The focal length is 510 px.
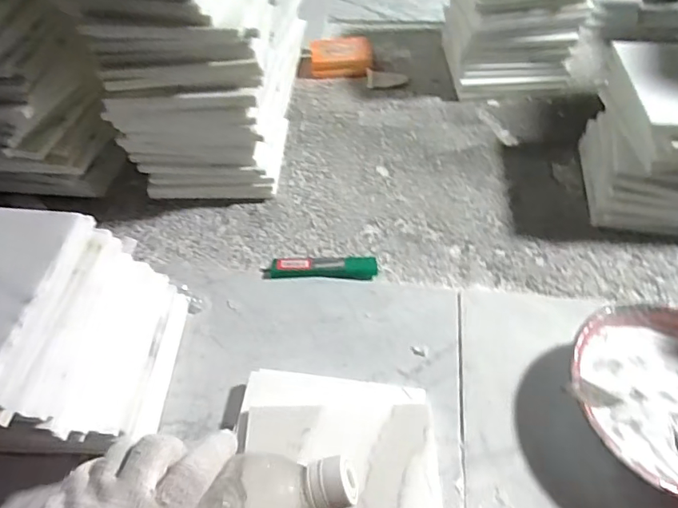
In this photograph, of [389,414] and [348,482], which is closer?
[348,482]

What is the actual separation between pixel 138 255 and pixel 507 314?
16.30 inches

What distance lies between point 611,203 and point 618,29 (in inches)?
17.54

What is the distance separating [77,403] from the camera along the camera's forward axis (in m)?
0.367

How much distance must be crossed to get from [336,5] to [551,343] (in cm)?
71.2

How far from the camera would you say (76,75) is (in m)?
0.580

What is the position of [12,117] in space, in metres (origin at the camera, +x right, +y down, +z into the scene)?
(-0.338, -0.142, 0.524)

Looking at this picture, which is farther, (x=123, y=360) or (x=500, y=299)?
(x=500, y=299)

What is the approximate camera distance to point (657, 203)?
0.559 meters

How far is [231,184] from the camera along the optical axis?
613 mm

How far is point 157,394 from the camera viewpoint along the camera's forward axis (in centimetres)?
45.4

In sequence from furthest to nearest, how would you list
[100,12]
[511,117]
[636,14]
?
1. [636,14]
2. [511,117]
3. [100,12]

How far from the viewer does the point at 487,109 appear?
0.730 meters

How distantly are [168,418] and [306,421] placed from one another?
0.430 ft

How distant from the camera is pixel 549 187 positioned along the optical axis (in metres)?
0.629

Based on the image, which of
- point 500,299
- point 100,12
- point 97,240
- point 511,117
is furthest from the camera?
point 511,117

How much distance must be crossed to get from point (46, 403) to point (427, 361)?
314mm

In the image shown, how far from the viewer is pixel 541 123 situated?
71.3cm

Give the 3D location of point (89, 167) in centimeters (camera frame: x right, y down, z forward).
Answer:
(-31.4, -10.9, 63.7)

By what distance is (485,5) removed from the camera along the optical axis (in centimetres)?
62.9

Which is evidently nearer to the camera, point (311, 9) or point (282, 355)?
point (282, 355)

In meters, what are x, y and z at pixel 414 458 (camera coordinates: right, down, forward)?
(0.060, 0.162, 0.401)

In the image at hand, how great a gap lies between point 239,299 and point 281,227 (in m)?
0.115
